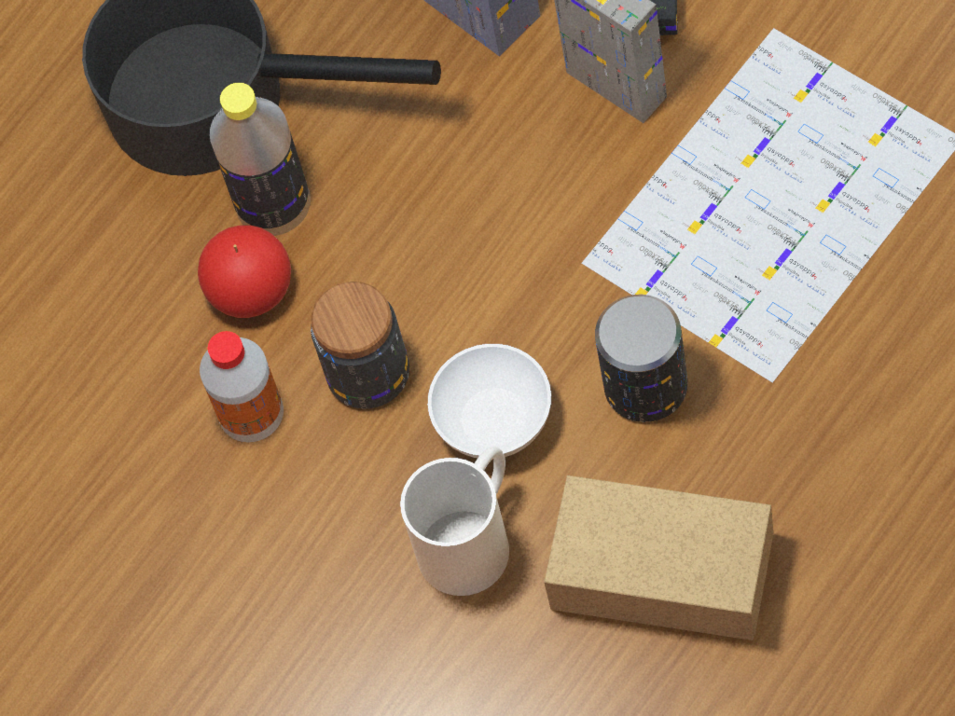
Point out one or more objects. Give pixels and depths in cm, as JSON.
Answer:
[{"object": "bottle", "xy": [259, 161], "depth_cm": 298.3}]

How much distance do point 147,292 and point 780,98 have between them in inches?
23.77

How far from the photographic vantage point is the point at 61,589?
9.738 feet

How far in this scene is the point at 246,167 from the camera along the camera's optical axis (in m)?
2.99

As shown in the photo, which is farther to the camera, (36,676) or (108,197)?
(108,197)

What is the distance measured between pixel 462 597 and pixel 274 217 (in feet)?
1.32

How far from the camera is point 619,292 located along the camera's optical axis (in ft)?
9.96

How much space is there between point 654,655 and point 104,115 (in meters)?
0.72

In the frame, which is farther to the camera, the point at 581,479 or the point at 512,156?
the point at 512,156

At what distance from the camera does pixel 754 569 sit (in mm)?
2837

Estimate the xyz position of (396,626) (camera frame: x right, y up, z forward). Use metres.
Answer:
(-0.069, -0.231, 2.918)

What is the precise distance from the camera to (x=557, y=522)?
2876 millimetres

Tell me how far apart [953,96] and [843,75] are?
4.03 inches

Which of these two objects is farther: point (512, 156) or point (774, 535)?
point (512, 156)

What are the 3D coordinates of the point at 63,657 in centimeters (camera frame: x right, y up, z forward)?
(-35.8, -26.0, 293.9)

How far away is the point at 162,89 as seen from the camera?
10.430 feet

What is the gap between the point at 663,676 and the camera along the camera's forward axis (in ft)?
9.42

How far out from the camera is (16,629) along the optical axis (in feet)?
9.70
